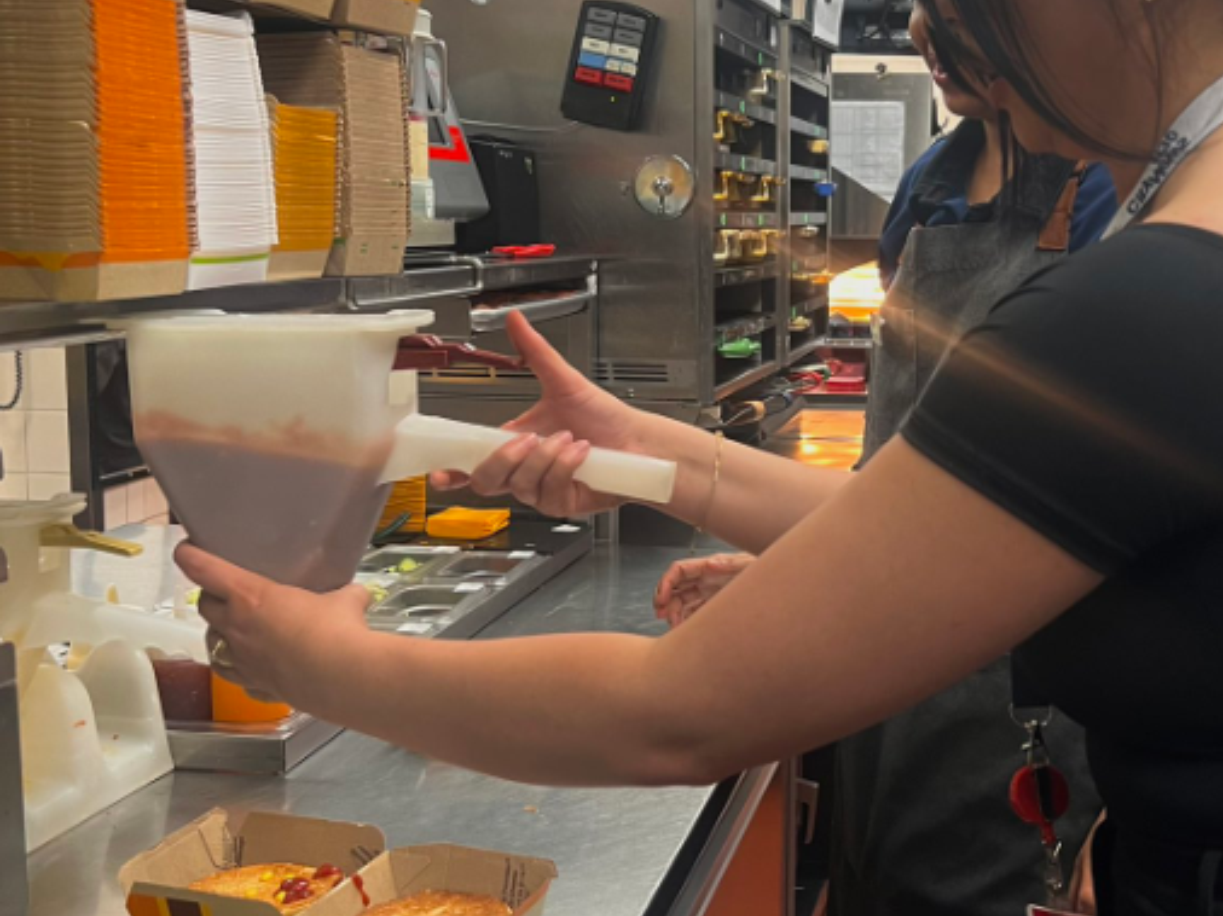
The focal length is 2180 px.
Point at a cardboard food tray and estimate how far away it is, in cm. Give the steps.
Pixel: (223, 851)
Opposite edges: (129, 912), (383, 837)
Span in pixels = sqrt((383 - 129)^2 + (912 - 837)^2) = 265 px
Actual span: about 14.6 cm
Distance = focal length * actual span / span in pixels = 2180 * 14.6 / 265 = 120.1 cm
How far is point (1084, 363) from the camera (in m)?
0.85
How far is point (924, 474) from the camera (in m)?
0.86
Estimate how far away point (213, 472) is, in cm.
93.1
